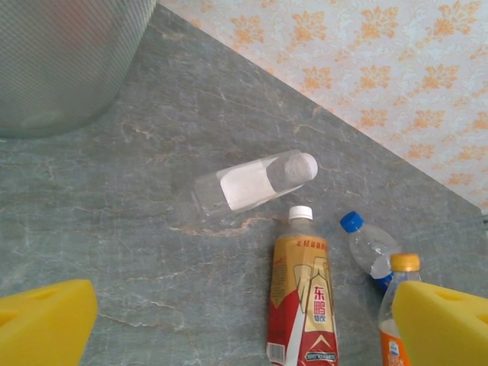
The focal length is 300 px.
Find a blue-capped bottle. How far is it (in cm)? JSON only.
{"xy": [371, 245], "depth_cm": 43.4}
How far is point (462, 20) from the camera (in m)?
0.395
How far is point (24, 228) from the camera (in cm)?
26.7
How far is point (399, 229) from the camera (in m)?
0.551
